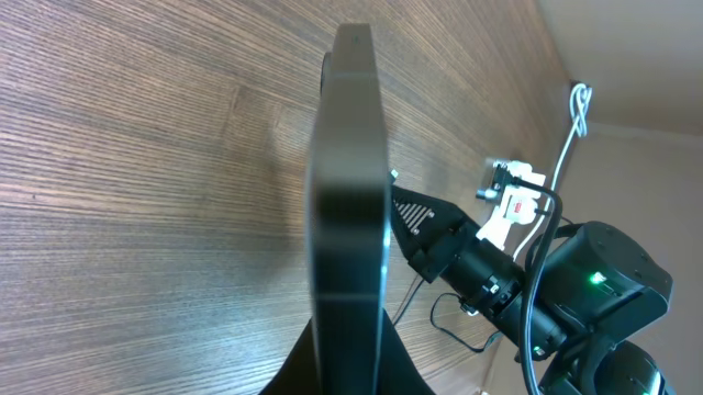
the spot at pixel (x=416, y=247) depth estimate (cm): 32.3
the spot at pixel (x=665, y=111)/the spot at pixel (x=22, y=59) farther from lens: spot at pixel (x=665, y=111)
camera-to-spot at pixel (x=131, y=131) distance (cm): 19.9
the spot at pixel (x=261, y=79) depth from viewpoint (cm): 24.6
the spot at pixel (x=647, y=227)/the spot at pixel (x=597, y=75) closer to camera: spot at pixel (x=597, y=75)
